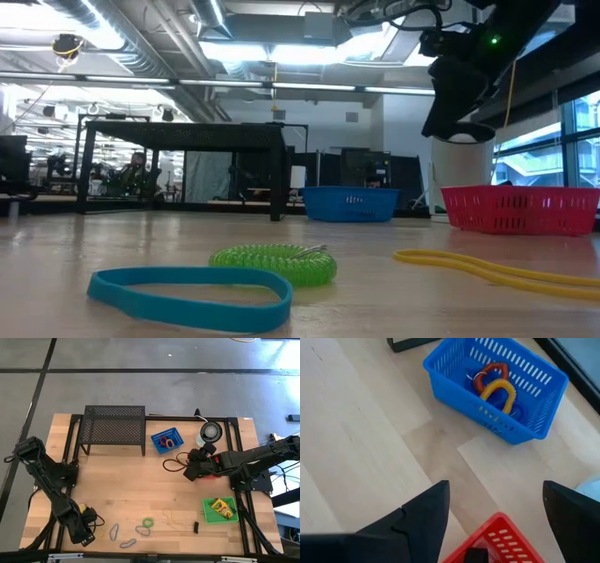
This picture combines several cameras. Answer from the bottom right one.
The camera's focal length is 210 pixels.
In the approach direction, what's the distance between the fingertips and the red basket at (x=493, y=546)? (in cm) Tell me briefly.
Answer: Approximately 8.0 centimeters.
